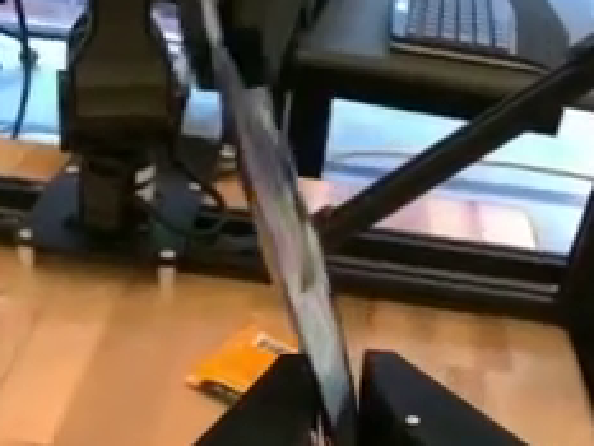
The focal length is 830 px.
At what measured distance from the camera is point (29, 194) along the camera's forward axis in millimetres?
667

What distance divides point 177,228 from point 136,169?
2.28 inches

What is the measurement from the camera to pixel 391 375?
9.7 cm

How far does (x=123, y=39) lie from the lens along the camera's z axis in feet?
1.802

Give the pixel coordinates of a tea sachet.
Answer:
(243, 363)

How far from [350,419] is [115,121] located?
1.605 feet

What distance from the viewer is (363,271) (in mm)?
627

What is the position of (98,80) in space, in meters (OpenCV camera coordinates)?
(-0.135, -0.096, 0.556)

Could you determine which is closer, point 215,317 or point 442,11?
point 215,317

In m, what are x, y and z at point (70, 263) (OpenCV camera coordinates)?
(-0.174, 0.031, 0.622)

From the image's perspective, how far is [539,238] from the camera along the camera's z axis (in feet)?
2.328

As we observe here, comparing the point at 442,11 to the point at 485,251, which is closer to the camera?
the point at 485,251

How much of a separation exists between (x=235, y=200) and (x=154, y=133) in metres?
0.138

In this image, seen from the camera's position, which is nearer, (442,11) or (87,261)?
(87,261)

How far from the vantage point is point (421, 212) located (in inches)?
28.69

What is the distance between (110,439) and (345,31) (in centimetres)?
60.6

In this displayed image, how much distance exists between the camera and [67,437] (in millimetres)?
471

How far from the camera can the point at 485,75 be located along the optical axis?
887mm
